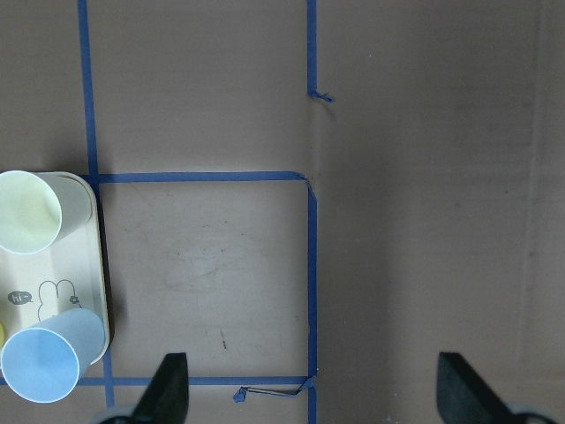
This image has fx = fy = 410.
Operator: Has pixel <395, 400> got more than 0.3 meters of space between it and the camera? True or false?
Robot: True
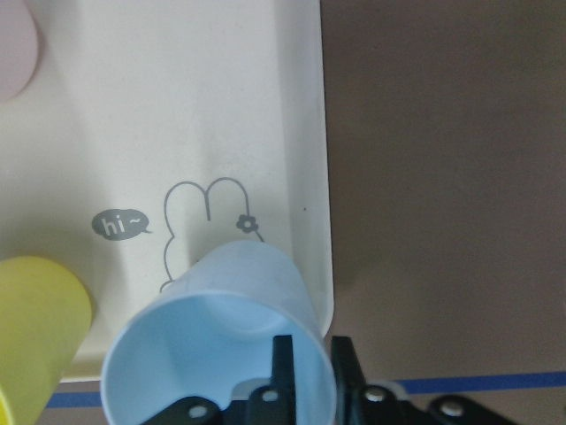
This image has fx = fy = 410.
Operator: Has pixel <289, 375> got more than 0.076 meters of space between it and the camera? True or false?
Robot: True
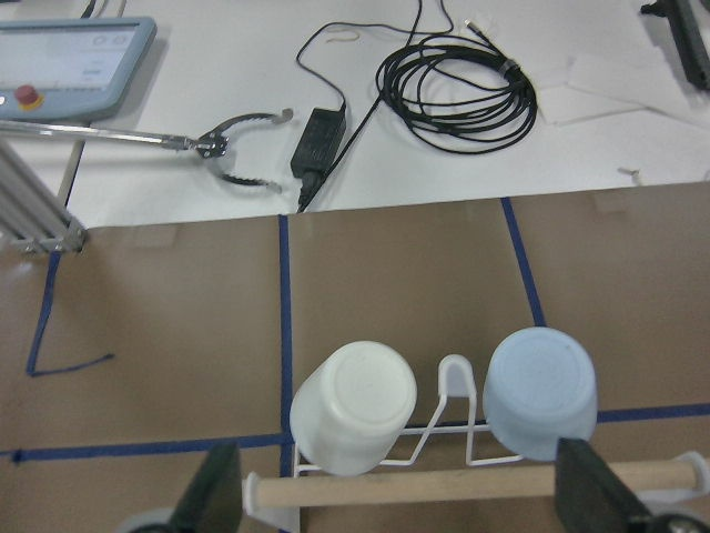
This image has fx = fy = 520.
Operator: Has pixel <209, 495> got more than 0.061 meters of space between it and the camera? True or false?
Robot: True
